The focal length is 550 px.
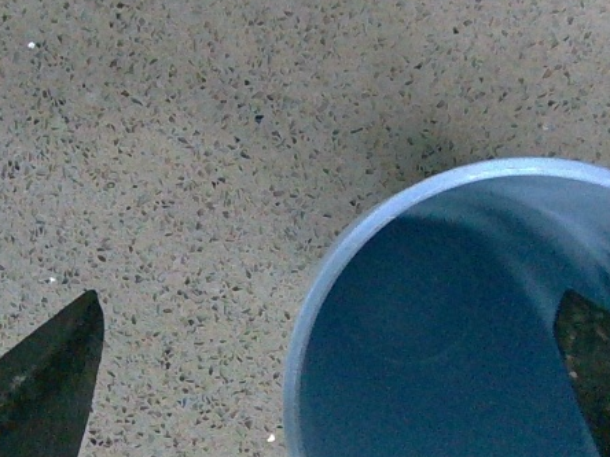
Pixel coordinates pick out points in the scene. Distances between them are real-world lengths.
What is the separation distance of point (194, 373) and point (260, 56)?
113 millimetres

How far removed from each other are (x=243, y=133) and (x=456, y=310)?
9.5 cm

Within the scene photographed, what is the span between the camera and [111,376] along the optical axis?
0.619ft

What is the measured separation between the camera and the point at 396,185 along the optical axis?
19.2 cm

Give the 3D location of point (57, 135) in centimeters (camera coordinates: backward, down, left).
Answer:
(-18.7, -3.3, 8.8)

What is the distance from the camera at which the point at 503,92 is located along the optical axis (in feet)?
0.632

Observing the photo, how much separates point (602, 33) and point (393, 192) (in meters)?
0.093

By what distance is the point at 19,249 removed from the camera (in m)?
0.187

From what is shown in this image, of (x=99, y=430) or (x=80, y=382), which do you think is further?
(x=99, y=430)

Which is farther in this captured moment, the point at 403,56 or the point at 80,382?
the point at 403,56

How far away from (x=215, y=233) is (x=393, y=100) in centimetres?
7.8

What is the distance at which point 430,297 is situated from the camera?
191 millimetres

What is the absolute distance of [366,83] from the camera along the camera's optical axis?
191 mm

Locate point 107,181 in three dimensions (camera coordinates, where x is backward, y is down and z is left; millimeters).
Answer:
(-188, -16, 69)

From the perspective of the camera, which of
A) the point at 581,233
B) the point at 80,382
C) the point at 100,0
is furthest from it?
the point at 100,0

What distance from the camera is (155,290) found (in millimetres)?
189

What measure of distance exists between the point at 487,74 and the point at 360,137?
0.163ft

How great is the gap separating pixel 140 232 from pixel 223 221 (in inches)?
1.15

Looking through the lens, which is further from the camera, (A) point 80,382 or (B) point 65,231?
(B) point 65,231

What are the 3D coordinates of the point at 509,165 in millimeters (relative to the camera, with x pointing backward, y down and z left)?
(-93, -11, -34)

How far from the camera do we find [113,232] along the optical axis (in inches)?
7.42

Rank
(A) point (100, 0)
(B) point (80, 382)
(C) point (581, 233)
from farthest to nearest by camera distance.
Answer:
(A) point (100, 0), (C) point (581, 233), (B) point (80, 382)

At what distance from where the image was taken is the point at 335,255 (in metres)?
0.097
